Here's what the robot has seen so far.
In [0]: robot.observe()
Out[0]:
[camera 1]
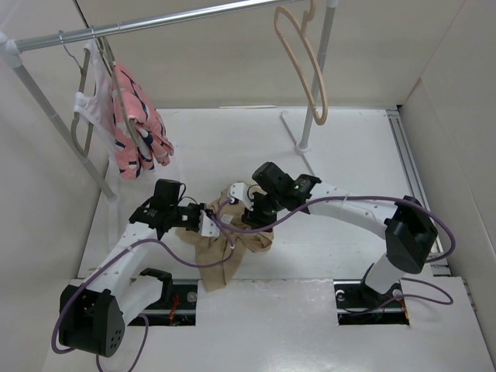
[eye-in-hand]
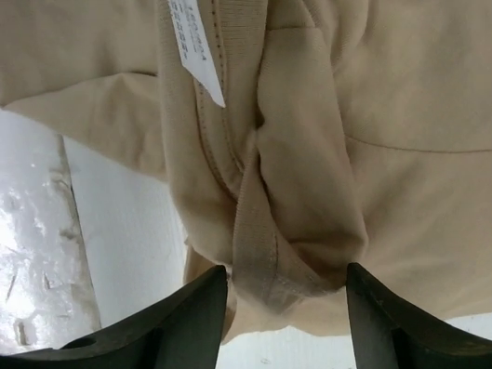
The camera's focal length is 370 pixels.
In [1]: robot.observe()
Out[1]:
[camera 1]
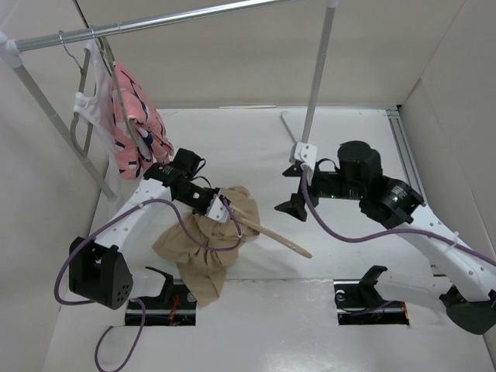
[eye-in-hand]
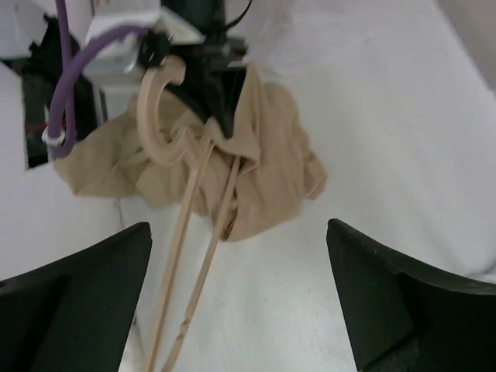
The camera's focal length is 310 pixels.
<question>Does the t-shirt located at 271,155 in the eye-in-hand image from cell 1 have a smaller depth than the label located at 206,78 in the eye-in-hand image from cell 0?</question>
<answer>no</answer>
